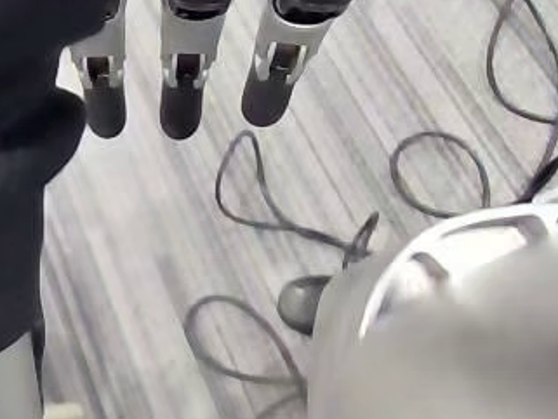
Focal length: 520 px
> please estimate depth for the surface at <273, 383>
Close to 0.613 m.
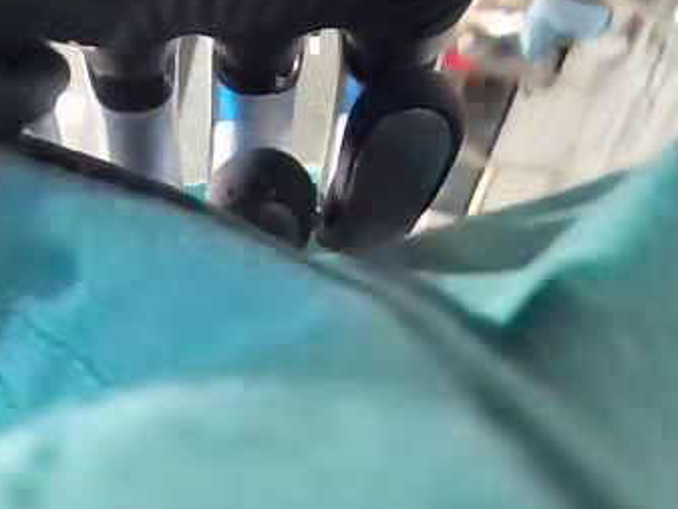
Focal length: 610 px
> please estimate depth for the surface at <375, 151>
Close to 0.104 m.
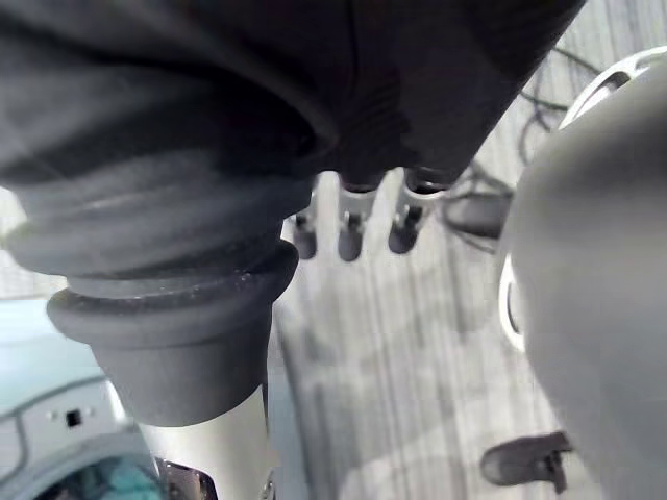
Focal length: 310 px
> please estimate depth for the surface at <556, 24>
Close to 0.057 m.
